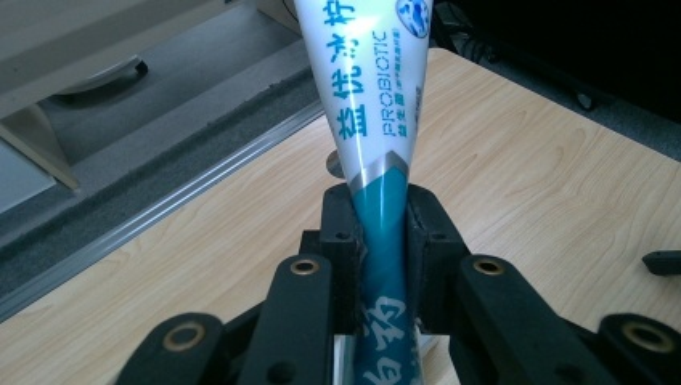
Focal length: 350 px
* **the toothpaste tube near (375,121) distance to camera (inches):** 3.6
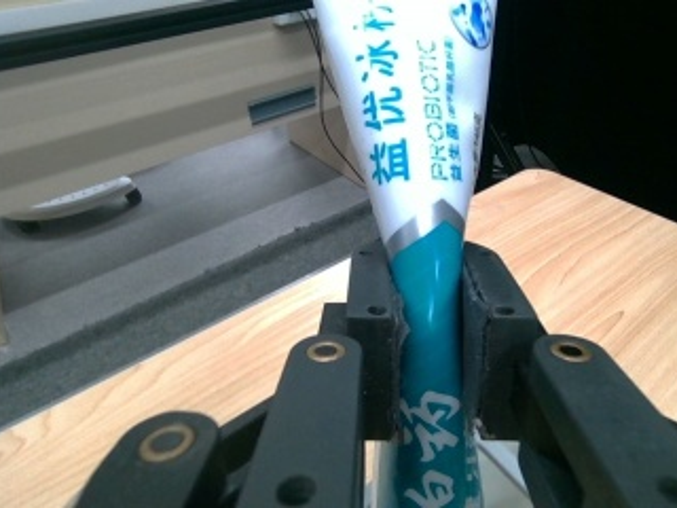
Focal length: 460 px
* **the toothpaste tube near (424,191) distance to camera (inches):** 3.5
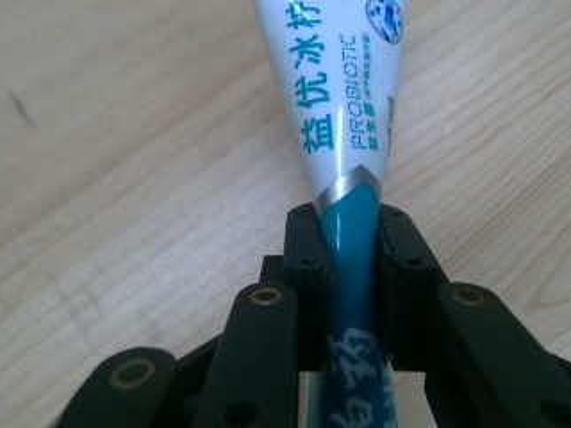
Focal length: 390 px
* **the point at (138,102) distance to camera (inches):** 6.0
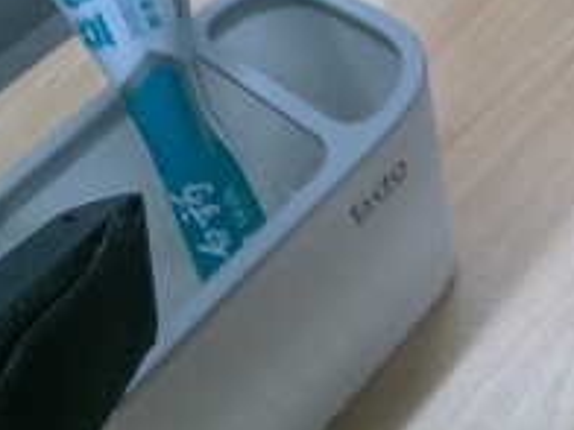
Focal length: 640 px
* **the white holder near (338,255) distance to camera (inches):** 6.4
